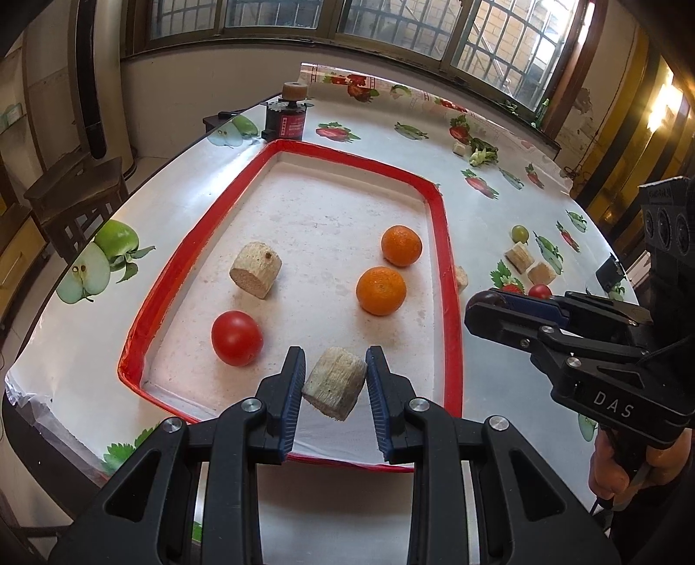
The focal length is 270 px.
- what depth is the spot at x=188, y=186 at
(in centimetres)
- Somewhere near 24.0 centimetres.
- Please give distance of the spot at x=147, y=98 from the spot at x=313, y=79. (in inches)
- Estimated: 63.3 inches.
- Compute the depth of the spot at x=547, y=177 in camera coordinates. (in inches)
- Roughly 22.5 inches.
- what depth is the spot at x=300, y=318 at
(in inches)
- I'd estimate 7.3 inches.
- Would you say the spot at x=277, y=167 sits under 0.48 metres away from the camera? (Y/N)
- Y
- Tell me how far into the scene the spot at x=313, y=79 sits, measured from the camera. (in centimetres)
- Close to 43.6 centimetres.
